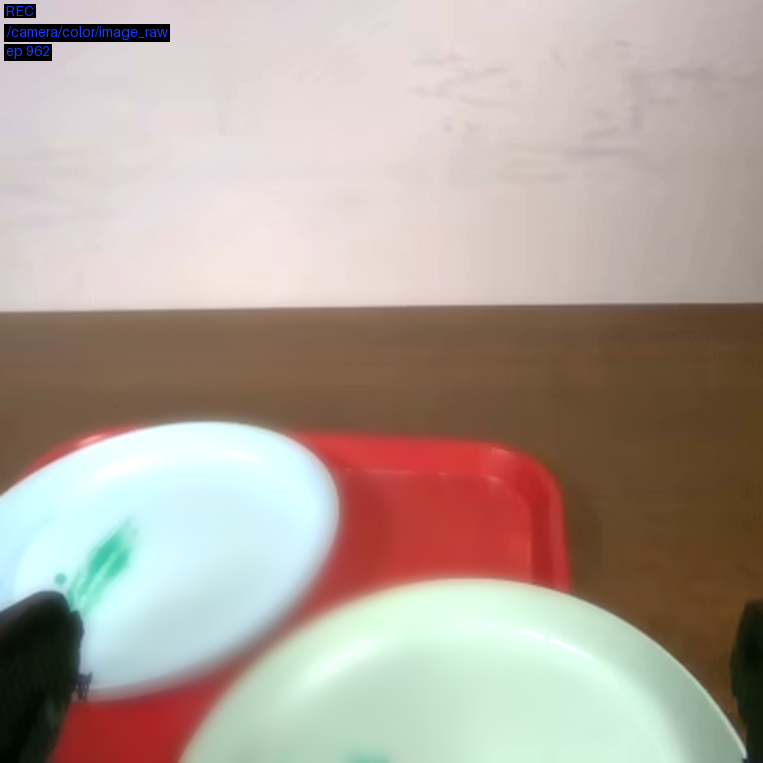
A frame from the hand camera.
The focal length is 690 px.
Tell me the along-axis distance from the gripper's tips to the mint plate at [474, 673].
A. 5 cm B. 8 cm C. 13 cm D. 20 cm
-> C.
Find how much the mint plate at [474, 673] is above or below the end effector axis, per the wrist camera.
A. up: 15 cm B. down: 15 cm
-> B.
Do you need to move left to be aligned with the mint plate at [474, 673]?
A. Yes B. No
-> B.
